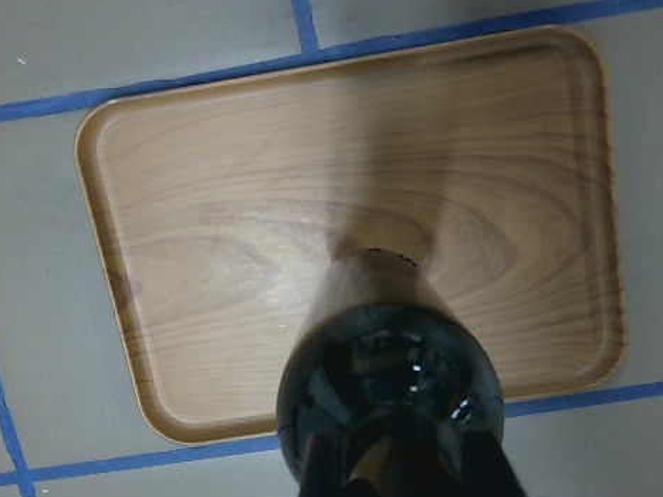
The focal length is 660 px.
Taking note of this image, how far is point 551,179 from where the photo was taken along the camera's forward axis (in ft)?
1.27

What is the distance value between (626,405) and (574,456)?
4.9 cm

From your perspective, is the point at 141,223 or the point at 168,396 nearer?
the point at 141,223

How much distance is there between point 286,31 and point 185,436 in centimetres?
26.8

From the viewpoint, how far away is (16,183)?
405 millimetres

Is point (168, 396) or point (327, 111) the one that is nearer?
point (327, 111)

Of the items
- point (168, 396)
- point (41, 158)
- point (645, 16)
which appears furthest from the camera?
point (168, 396)

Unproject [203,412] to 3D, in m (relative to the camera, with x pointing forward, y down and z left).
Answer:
(0.438, 0.108, 0.084)

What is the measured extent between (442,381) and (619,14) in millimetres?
277

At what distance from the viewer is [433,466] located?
0.15 meters

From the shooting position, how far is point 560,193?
1.279 feet

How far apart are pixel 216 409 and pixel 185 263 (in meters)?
0.10

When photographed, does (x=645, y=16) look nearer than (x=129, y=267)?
Yes

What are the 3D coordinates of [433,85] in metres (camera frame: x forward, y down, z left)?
(0.377, -0.094, -0.059)

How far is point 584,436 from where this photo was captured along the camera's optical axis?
17.02 inches

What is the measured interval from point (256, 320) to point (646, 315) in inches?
9.71

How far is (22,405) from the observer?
17.48 inches

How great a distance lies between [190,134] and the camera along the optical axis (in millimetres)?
391

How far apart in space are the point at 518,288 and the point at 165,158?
0.756 feet

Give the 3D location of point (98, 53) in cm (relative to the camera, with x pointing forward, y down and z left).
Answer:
(38.3, -11.4, 13.5)

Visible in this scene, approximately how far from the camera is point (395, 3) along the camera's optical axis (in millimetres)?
368

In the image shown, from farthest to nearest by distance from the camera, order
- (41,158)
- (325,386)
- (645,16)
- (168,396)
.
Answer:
(168,396)
(41,158)
(645,16)
(325,386)

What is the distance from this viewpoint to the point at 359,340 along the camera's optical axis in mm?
197
